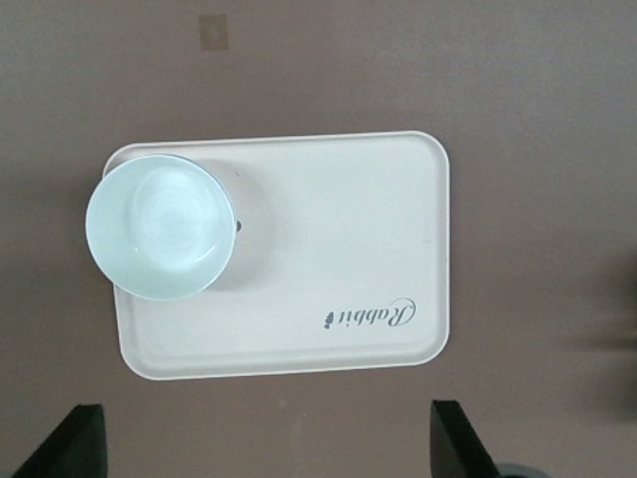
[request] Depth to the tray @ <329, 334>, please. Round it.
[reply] 53cm
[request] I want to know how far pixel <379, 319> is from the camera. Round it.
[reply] 53cm
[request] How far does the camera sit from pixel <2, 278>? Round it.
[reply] 50cm
